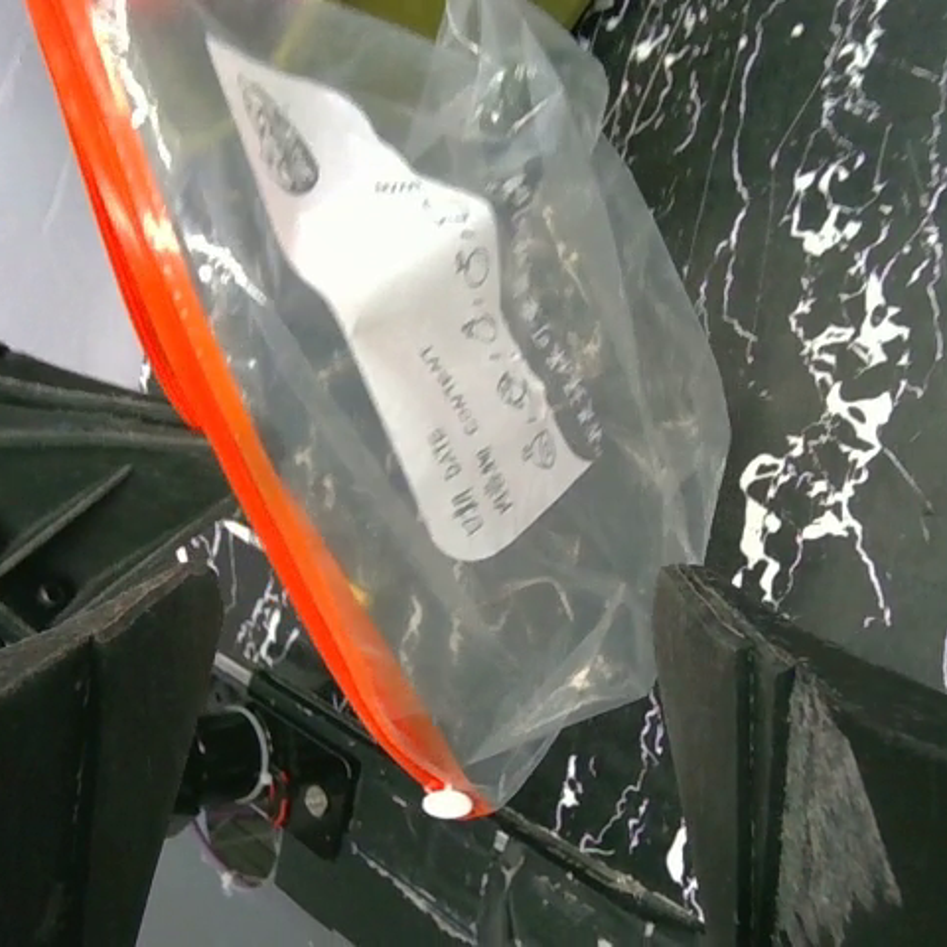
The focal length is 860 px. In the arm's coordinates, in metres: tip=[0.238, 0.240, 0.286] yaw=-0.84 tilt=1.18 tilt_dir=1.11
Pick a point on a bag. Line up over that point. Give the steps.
Bag: pixel (425, 334)
Where the gripper would land: (886, 597)
Offset right in the picture ~ -0.027 m
Offset up in the picture ~ 0.057 m
Picture right, in the arm's axes = (cos(yaw), sin(yaw)) = (cos(-0.84), sin(-0.84)) = (0.667, -0.745)
Picture up, in the arm's axes = (-sin(yaw), cos(yaw)) = (0.745, 0.667)
Move = offset right * picture right + offset up * picture up = -0.027 * (0.667, -0.745) + 0.057 * (0.745, 0.667) = (0.024, 0.058) m
Target = tip + move = (0.238, 0.240) + (0.024, 0.058) = (0.262, 0.298) m
Distance to move = sqrt(0.024**2 + 0.058**2) = 0.063 m
Lined up already (within 0.02 m)? 0.063 >= 0.02, so no
